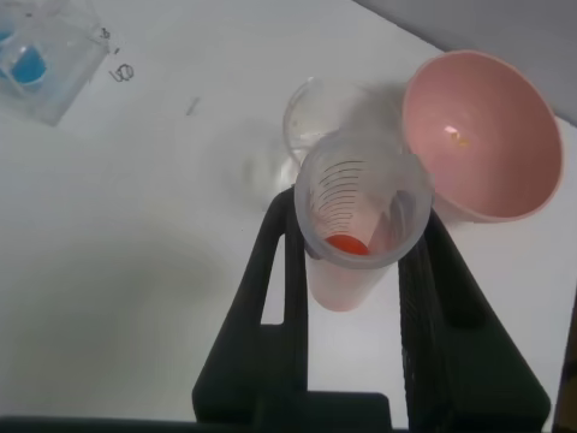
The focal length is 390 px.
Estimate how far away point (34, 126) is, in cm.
29.8
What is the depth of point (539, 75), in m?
0.400
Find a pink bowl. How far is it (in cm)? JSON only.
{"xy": [481, 126], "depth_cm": 37.2}
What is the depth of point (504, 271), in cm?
36.9
